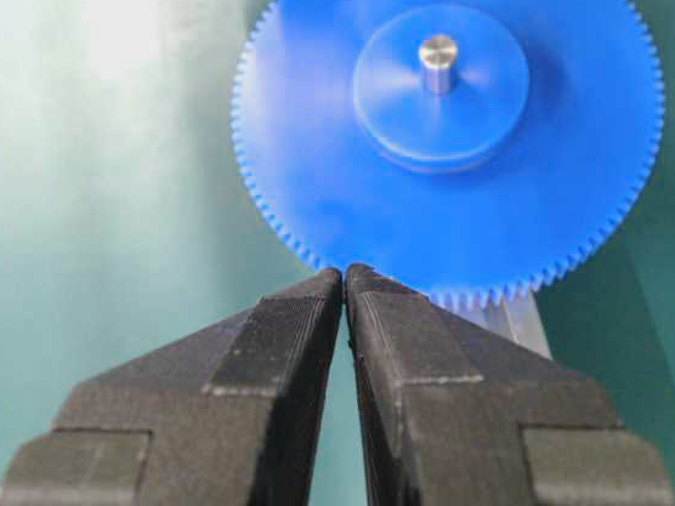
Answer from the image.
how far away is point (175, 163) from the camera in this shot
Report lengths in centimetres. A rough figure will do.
Around 34 centimetres

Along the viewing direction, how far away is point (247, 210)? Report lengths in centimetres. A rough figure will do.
Around 33 centimetres

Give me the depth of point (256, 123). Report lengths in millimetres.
Around 280 millimetres

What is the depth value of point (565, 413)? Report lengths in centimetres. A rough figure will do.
Around 8 centimetres

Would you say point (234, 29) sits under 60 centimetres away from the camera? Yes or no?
Yes

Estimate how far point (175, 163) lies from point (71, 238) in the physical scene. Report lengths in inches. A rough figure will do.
Around 2 inches

